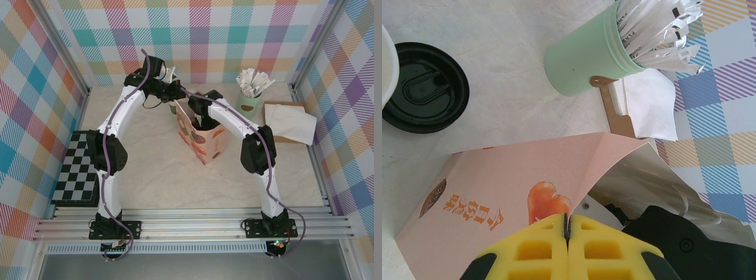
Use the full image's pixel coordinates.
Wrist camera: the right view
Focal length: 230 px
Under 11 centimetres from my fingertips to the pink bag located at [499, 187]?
yes
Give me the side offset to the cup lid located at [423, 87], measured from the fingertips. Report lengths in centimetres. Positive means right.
-15.6
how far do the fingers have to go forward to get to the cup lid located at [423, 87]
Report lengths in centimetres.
18.1
